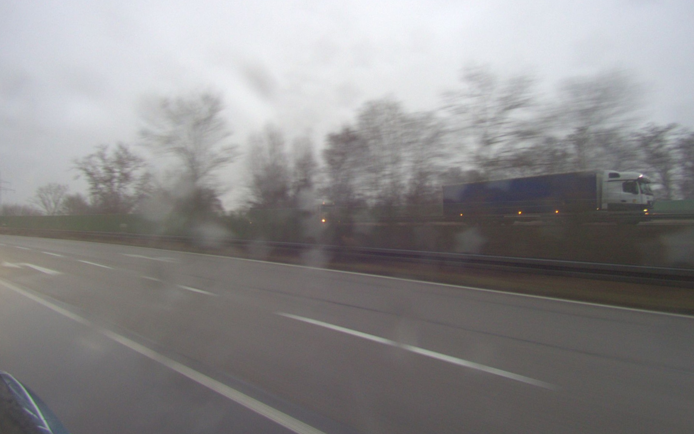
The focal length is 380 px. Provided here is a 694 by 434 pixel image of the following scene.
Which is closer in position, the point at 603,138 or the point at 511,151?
the point at 603,138

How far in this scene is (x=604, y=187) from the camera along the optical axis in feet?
61.2

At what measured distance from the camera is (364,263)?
38.5 ft

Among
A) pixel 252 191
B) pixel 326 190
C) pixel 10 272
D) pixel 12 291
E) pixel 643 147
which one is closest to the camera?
pixel 12 291

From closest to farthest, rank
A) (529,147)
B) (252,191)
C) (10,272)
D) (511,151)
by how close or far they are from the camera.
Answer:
(10,272) < (529,147) < (511,151) < (252,191)

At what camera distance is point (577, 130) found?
19698 mm

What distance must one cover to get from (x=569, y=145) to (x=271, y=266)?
17.0m

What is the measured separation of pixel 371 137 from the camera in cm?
2730

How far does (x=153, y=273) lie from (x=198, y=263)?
219 centimetres

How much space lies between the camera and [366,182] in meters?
29.2

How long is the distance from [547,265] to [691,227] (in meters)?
18.9

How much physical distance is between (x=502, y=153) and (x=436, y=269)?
45.0 ft

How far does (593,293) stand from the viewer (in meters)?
7.16

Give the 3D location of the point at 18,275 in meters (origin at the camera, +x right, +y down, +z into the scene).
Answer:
(-9.22, 1.59, 10.57)

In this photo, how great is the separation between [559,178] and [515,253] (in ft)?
84.4

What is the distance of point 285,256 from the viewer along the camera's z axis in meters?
14.0

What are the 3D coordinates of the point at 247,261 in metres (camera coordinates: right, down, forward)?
(-3.52, 1.51, 13.48)

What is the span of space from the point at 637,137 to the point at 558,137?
138 inches

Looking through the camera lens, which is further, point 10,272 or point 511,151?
point 511,151

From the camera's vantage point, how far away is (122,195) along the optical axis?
38.4m

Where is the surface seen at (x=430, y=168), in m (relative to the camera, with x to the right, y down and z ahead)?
(6.26, -3.54, 28.99)

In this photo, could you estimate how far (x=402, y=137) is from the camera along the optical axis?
3046 cm

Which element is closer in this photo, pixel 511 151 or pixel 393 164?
pixel 511 151
